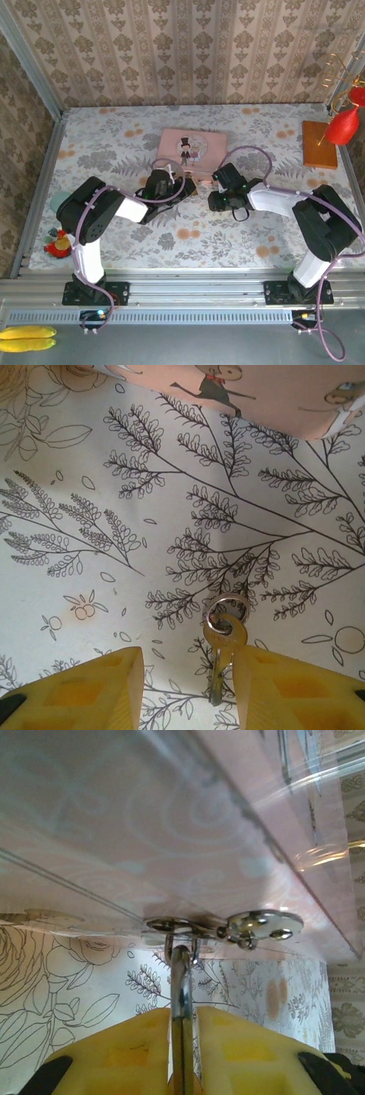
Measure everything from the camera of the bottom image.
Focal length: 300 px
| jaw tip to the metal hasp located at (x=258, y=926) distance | 5.2 cm. |
